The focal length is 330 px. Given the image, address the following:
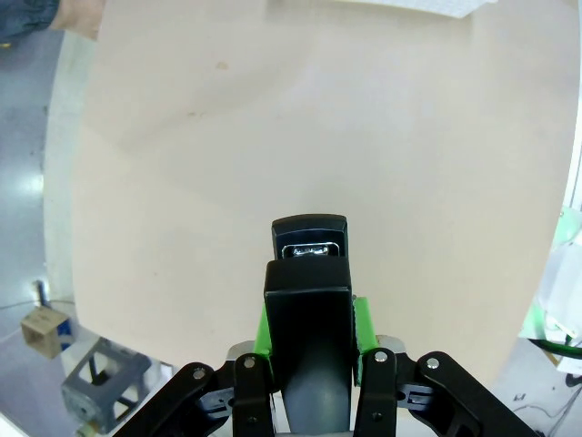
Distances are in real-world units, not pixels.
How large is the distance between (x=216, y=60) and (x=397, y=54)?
0.188m

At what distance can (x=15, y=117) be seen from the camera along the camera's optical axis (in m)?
1.264

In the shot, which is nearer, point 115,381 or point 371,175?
point 371,175

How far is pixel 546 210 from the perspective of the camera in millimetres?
295

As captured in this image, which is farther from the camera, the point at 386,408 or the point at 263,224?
the point at 263,224

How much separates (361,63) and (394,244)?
18.7 centimetres

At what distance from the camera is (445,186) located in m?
0.310

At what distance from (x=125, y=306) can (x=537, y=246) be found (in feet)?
1.700

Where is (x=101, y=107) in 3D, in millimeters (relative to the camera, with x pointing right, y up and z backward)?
(-233, 142, -342)

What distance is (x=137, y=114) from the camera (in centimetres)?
33.7

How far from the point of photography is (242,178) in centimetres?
33.7

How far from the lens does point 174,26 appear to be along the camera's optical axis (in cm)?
31.2

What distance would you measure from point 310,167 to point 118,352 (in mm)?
1621

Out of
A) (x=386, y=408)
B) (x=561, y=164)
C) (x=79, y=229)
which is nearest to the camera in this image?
(x=386, y=408)

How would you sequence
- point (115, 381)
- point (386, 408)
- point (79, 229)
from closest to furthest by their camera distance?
point (386, 408) < point (79, 229) < point (115, 381)

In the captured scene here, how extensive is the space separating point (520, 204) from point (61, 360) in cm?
236.8

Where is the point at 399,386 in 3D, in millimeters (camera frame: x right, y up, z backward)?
(34, -52, -92)

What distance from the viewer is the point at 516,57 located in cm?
26.8

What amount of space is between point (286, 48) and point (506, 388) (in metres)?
1.751

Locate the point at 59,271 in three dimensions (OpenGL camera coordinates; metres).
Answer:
(-1.269, -0.265, -1.486)

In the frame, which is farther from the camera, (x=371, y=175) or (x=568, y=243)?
(x=568, y=243)

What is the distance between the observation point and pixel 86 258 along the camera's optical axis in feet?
1.267

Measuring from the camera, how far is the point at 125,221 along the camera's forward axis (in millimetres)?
366
